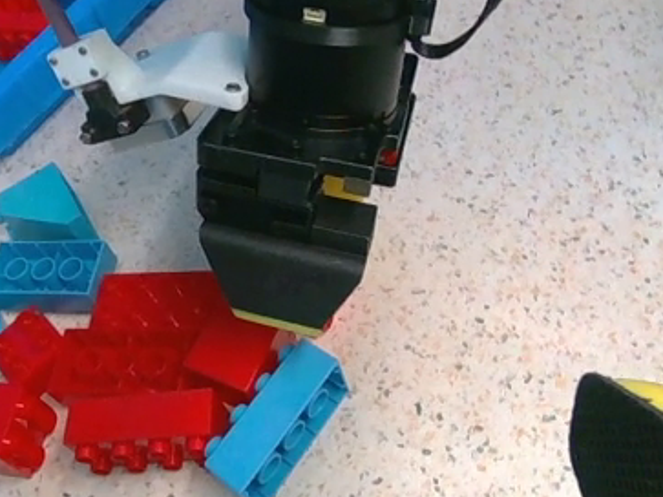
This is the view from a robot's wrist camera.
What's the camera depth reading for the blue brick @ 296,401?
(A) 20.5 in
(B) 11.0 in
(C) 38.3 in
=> B
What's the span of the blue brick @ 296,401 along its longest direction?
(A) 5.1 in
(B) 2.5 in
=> B
